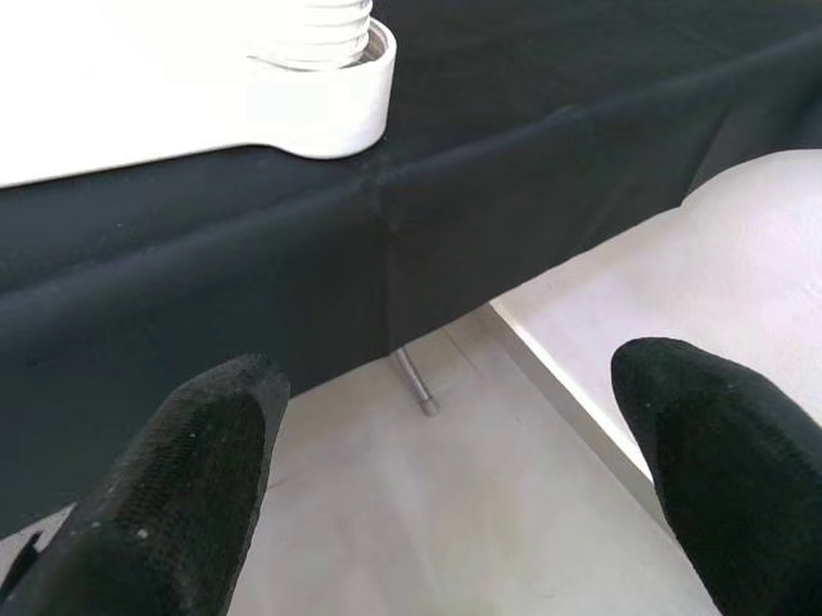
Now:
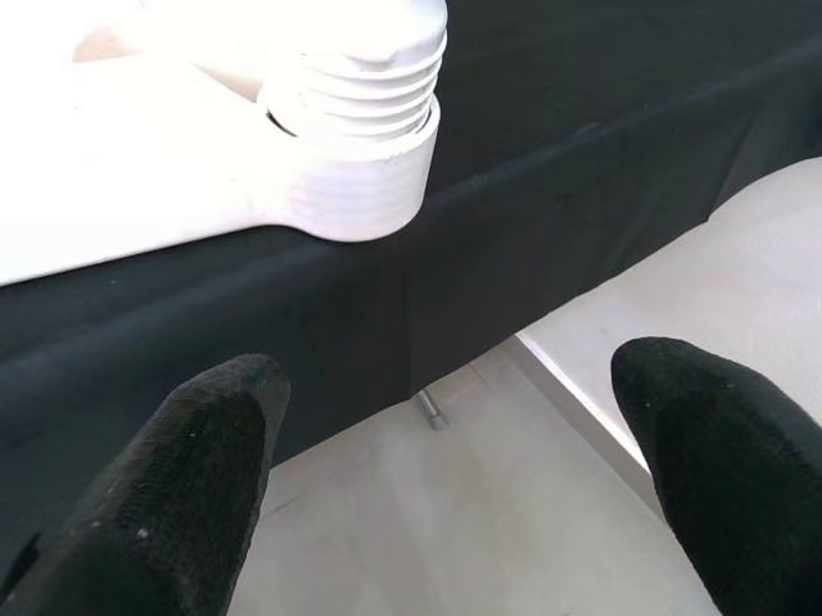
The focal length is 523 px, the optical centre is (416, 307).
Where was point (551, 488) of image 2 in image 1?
[540, 476]
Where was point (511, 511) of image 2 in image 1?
[500, 497]
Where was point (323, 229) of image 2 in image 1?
[300, 148]
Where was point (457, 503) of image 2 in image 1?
[447, 488]
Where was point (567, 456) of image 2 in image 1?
[556, 445]
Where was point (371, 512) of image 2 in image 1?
[363, 494]
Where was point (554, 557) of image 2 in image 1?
[540, 543]
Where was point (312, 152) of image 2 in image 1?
[287, 70]
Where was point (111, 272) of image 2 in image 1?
[115, 178]
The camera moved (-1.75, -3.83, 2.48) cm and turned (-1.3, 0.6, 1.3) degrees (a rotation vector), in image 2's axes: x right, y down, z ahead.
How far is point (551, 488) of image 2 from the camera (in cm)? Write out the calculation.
Same point in image 1: (540, 476)
Lens distortion: small
With the camera's turn undone = (540, 476) rotated by (1.3, -0.6, -1.3) degrees = (537, 460)
Parallax in y = 460 - 488 = -28 px
Pixels from centre = 460 - 307 = 153 px
Depth = (focal length · move down - pixels from centre · move ahead) / parallax = (523 · (-3.83) - 153 · 2.48) / (-28) = (-2003.09 - 379.44) / (-28) = -2382.53 / (-28) = 85.1 cm
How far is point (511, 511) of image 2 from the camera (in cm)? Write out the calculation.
Same point in image 1: (500, 497)
Lens distortion: small
With the camera's turn undone = (500, 497) rotated by (1.3, -0.6, -1.3) degrees = (498, 482)
Parallax in y = 482 - 511 = -29 px
Pixels from centre = 482 - 307 = 175 px
Depth = (focal length · move down - pixels from centre · move ahead) / parallax = (523 · (-3.83) - 175 · 2.48) / (-29) = (-2003.09 - 434) / (-29) = -2437.09 / (-29) = 84.0 cm
